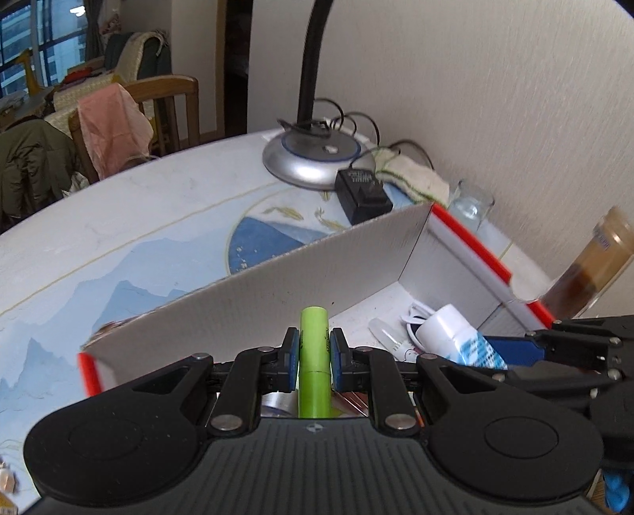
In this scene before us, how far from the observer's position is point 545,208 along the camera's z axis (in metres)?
0.39

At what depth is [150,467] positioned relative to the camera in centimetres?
4.1

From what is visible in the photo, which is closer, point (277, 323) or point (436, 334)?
point (436, 334)

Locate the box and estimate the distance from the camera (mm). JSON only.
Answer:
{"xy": [357, 254], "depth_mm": 227}

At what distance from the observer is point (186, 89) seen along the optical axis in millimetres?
787

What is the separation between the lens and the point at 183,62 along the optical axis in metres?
1.42

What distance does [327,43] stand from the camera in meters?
0.57

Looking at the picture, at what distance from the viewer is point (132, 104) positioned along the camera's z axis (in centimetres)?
72.6

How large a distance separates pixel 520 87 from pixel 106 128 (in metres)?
1.07

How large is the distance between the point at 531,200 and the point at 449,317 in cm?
40.5

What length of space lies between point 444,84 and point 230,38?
10.926ft

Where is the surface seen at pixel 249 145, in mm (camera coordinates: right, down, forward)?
(-114, -209, 486)

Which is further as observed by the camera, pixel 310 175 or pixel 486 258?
pixel 310 175

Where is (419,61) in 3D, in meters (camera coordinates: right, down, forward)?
(0.202, -0.388, 0.444)

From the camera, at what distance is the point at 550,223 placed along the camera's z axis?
39.0cm

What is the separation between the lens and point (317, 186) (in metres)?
0.41

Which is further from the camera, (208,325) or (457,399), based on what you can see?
(208,325)

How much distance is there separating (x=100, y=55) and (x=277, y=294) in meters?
4.67
